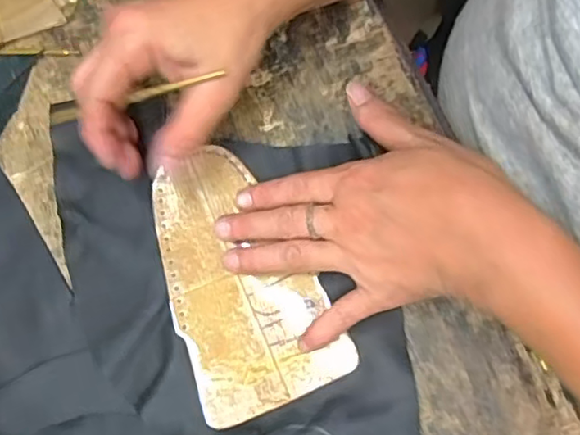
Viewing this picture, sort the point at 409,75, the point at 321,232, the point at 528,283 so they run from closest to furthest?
the point at 528,283, the point at 321,232, the point at 409,75

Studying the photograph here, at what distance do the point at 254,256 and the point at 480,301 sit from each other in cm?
11.7

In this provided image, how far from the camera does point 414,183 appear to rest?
11.47 inches

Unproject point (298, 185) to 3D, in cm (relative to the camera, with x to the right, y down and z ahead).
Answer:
(0.5, -1.7, 33.1)

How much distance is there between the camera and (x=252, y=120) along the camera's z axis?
0.363 metres

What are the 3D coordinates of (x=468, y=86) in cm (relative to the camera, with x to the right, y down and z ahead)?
(9.9, -7.3, 34.0)

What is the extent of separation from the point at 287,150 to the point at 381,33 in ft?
0.311

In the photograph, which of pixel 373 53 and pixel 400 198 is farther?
pixel 373 53

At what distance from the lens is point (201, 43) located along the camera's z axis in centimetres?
29.3

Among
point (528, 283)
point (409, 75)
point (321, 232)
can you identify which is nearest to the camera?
point (528, 283)

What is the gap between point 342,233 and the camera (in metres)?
0.308

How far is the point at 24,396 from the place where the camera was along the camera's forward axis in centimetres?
33.2

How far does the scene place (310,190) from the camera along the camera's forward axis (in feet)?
1.073

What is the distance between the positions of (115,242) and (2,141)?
101 millimetres

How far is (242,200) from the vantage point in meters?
0.343

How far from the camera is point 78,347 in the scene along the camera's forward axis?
1.107 ft

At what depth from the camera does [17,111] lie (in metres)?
0.373

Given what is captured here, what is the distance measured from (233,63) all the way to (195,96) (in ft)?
0.081

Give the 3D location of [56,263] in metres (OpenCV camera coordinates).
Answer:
(-0.136, 0.027, 0.352)

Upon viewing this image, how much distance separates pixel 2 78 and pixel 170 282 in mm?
173

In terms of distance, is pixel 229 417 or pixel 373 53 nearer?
pixel 229 417

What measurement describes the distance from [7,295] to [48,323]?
0.101 ft
